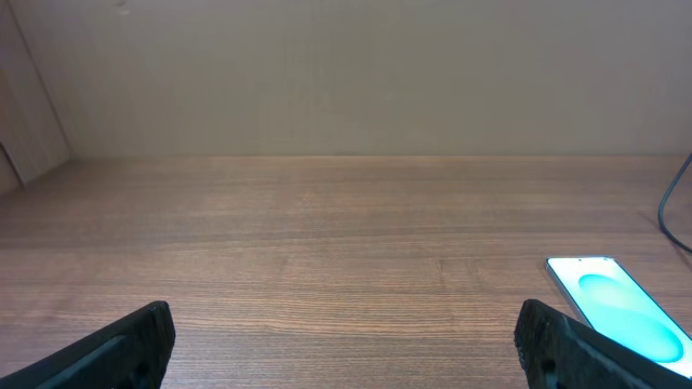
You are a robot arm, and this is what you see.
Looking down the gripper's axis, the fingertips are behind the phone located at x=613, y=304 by 16.8 centimetres.
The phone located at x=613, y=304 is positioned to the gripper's right.
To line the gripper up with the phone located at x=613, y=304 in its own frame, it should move 24.2 centimetres right and 15.4 centimetres down.
